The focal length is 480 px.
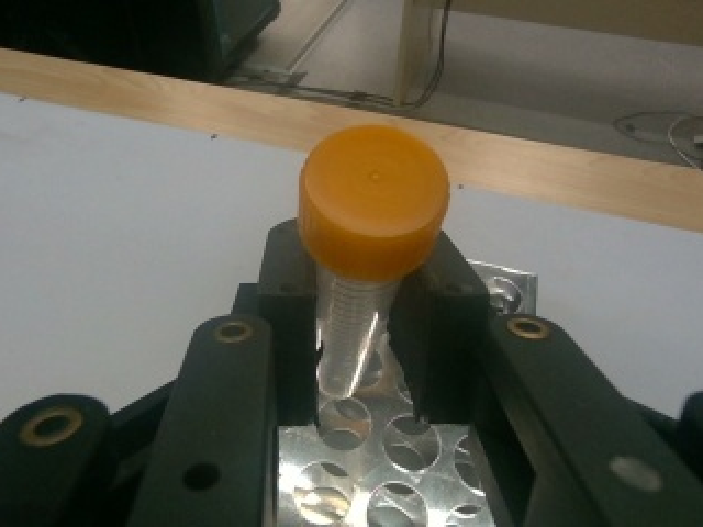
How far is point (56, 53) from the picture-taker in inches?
54.06

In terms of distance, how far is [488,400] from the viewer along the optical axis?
7.4 centimetres

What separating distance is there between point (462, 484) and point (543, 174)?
12.07 inches

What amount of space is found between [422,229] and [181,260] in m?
0.267

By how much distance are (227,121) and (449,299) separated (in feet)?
1.341

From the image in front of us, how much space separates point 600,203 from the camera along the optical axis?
0.376 meters

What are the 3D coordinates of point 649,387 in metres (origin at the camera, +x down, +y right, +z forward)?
(0.065, 0.155, 0.260)

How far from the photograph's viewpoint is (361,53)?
74.94 inches

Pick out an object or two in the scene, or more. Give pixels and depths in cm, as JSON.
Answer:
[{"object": "tube", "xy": [370, 220], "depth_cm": 6.2}]

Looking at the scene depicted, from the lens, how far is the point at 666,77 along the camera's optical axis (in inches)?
70.98

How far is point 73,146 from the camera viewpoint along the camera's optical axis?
37.5 centimetres

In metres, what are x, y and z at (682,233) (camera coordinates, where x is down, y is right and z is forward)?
(-0.020, 0.217, 0.328)

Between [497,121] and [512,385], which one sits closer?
[512,385]

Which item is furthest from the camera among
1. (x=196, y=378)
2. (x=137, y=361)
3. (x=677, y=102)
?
(x=677, y=102)

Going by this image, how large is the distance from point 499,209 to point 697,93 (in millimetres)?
1862

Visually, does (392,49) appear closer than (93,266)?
No

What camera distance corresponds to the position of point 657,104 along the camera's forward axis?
1.688 meters

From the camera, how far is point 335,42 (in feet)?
6.438
